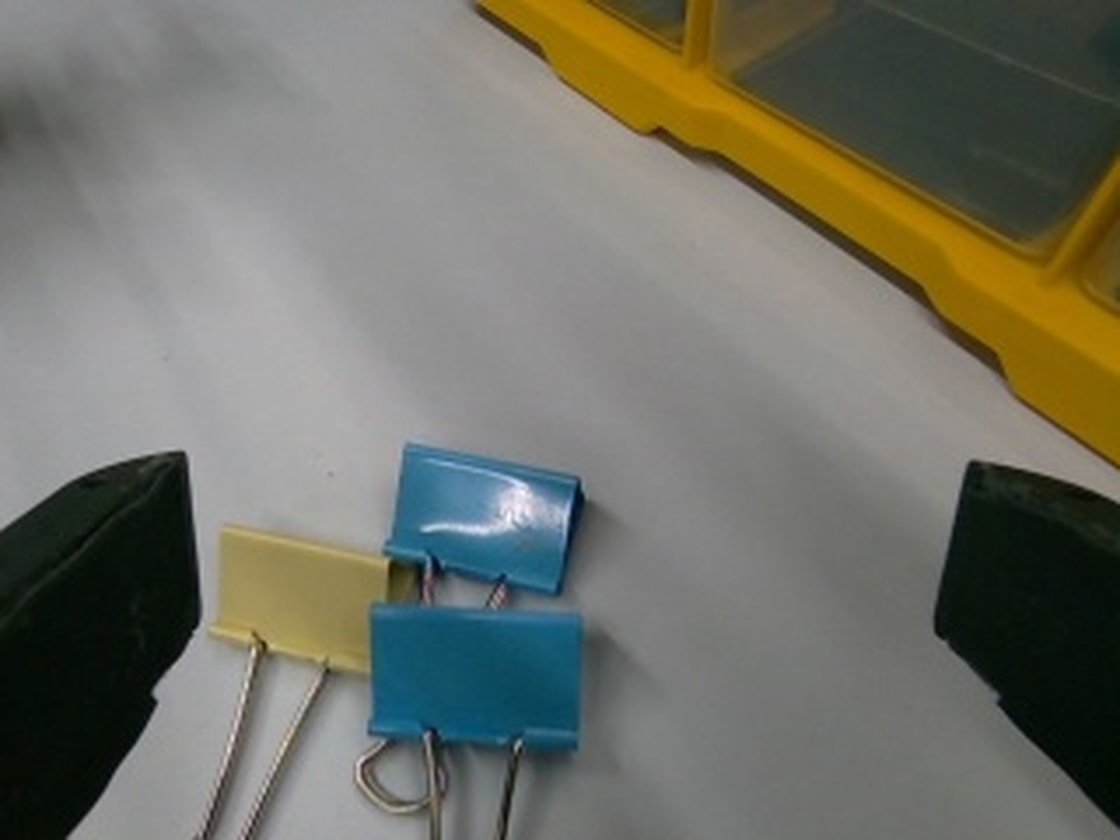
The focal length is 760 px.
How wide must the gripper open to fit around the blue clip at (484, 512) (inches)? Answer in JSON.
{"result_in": 1.1}

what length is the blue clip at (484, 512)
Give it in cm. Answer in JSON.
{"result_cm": 4.1}

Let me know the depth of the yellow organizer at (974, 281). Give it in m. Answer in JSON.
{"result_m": 0.178}

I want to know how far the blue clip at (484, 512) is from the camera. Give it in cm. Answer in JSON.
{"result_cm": 17.1}

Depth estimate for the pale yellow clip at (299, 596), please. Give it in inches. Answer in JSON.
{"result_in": 6.6}

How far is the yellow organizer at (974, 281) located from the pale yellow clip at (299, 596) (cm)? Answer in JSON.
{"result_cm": 17.2}

